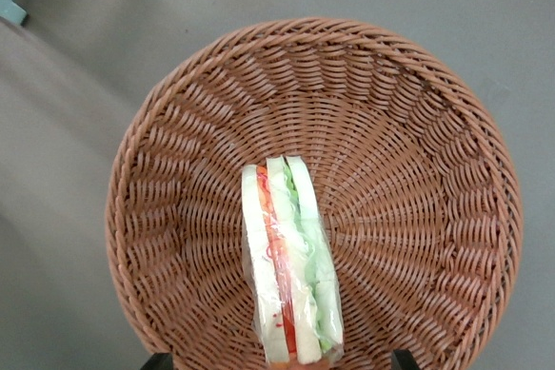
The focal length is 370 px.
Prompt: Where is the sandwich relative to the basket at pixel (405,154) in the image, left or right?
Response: left

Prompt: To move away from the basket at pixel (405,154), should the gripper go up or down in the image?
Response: down

